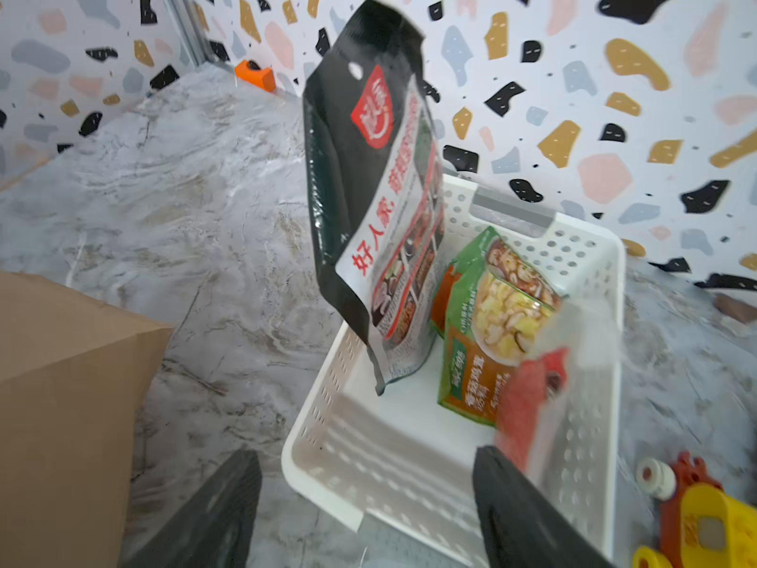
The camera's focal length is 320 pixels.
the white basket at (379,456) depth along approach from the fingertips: 128 millimeters.
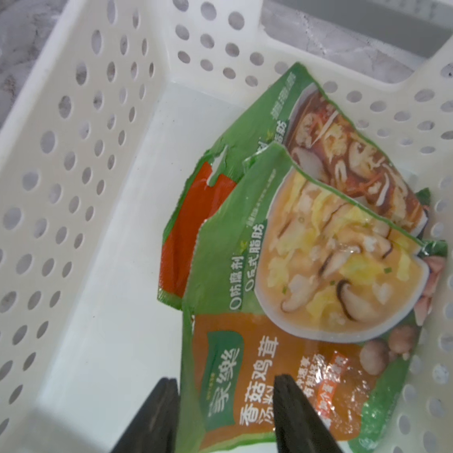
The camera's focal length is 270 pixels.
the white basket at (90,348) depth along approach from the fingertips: 48 millimeters.
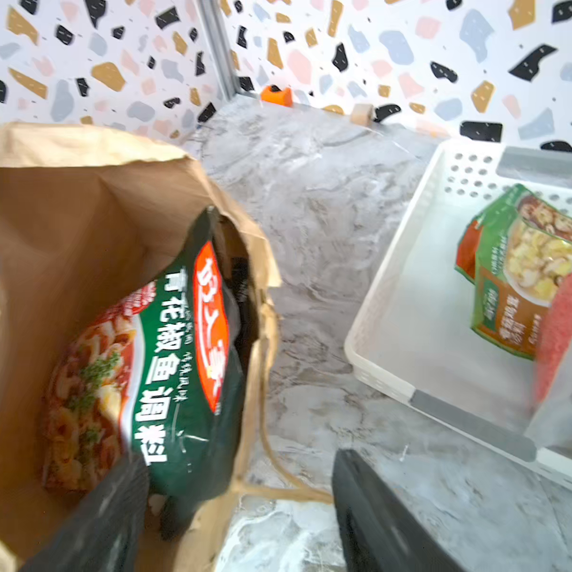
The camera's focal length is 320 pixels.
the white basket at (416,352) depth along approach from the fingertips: 222 millimeters.
